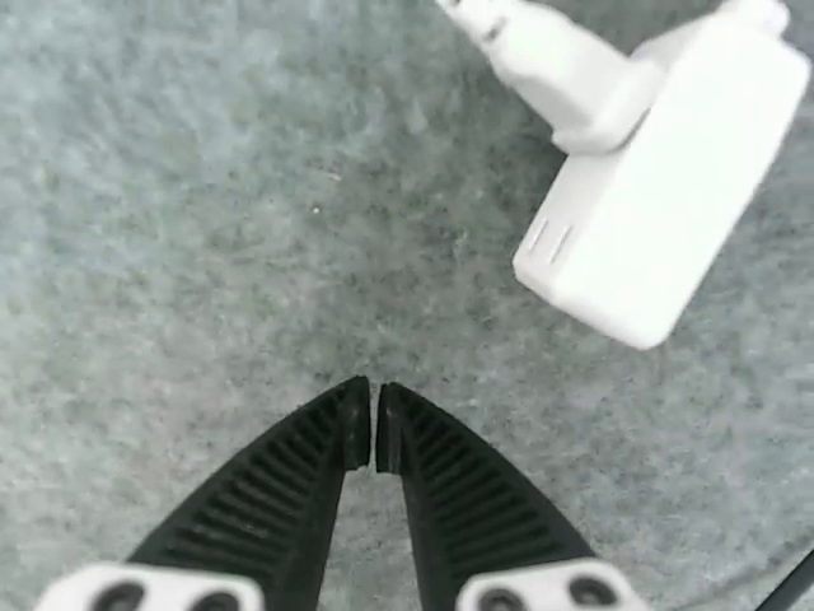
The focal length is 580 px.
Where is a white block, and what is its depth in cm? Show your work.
Position in the image: (662, 215)
Edge pixels: (575, 316), (754, 25)
Apparent size = √((754 − 575)² + (316 − 25)²) = 342 px
Actual size ≈ 4.7 cm
Depth = focal length × actual size / apparent size = 580 × 4.7 / 342 = 8.0 cm
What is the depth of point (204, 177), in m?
0.11
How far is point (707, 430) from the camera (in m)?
0.13
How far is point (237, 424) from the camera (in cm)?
12.8
